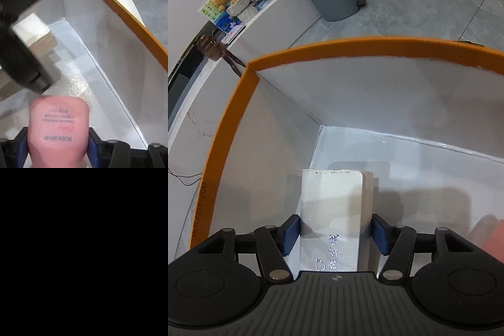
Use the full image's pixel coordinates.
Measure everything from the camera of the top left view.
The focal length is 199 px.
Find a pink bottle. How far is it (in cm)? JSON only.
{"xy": [57, 126], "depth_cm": 11.1}
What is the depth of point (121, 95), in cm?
21.4
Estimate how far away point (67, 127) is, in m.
0.110
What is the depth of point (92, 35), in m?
0.225
